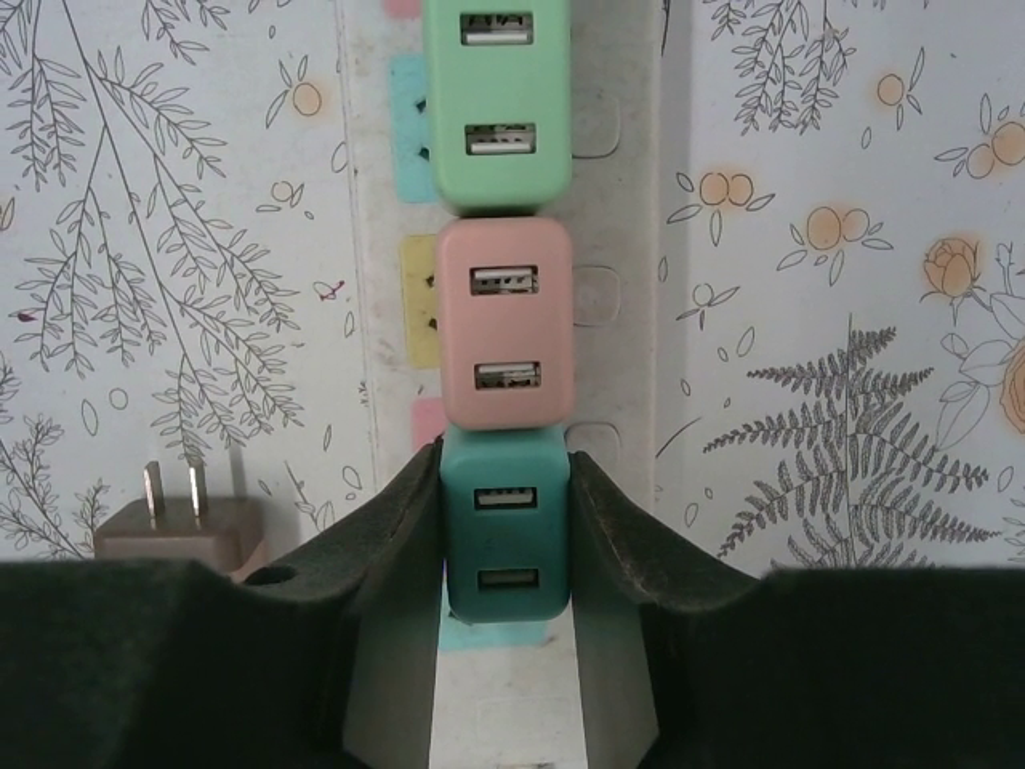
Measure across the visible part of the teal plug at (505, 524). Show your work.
Real size ≈ 3.7 cm
Endpoints: (505, 431), (505, 620)
Apparent size = 620 - 431 = 189 px
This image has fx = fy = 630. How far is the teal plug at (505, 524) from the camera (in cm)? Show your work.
Depth = focal length · real size / apparent size = 630 · 3.7 / 189 = 12.3 cm
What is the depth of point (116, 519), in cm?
18.5
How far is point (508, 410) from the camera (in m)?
0.121
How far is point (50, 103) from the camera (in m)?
0.173
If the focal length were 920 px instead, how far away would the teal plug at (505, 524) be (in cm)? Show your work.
Depth = focal length · real size / apparent size = 920 · 3.7 / 189 = 18.0 cm
